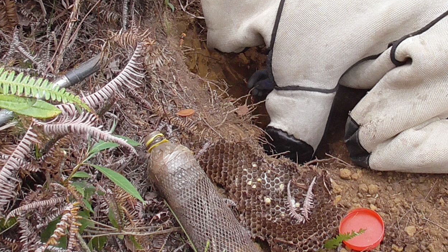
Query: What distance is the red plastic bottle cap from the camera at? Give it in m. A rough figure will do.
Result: roughly 1.7 m
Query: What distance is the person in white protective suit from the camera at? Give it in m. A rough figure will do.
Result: roughly 1.7 m
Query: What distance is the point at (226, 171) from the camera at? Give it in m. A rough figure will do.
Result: roughly 1.7 m
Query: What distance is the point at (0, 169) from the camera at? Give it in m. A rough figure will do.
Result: roughly 1.2 m
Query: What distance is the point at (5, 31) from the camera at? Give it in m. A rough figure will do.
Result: roughly 1.7 m
